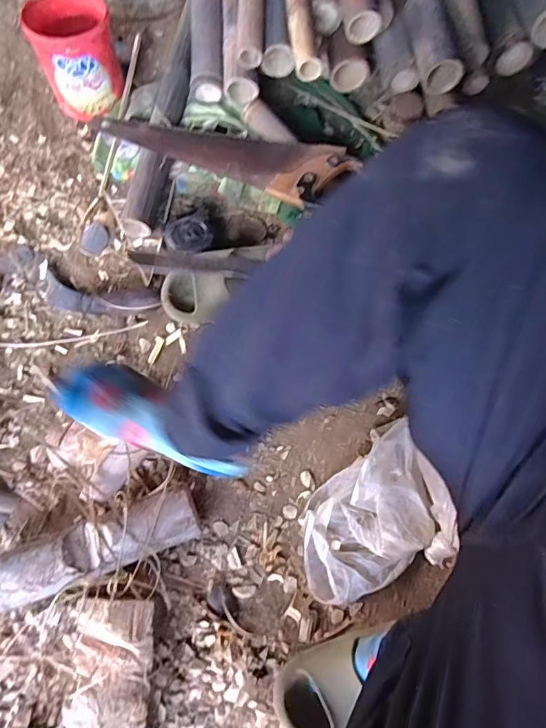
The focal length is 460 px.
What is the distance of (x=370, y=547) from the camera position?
63.0 centimetres

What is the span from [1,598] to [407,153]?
0.66 metres

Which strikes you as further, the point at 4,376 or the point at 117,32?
the point at 117,32

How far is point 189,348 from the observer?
0.73 meters

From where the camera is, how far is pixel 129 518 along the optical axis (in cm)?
59.2

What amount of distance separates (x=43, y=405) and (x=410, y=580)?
59.8 cm

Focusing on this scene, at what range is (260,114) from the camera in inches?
31.54

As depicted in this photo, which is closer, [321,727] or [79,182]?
[321,727]

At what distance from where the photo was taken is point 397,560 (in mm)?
624

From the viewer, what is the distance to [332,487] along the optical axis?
65.5 cm

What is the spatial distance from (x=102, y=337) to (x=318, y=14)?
2.135 ft

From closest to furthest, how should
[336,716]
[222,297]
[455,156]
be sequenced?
[455,156]
[336,716]
[222,297]

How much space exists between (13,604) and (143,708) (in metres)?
0.21

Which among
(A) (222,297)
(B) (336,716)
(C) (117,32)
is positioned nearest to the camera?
(B) (336,716)

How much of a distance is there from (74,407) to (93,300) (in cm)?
30.8

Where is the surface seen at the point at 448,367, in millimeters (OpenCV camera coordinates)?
(122, 3, 318)

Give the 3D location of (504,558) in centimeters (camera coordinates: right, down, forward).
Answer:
(18.6, 15.6, 36.9)

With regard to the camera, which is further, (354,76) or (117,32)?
(117,32)

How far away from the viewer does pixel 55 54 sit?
2.483 ft

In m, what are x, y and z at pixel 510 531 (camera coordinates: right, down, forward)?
(0.196, 0.139, 0.379)

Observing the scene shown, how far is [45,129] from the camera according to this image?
862 millimetres

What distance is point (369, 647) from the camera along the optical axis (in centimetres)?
55.5

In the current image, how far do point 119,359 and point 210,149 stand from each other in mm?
382
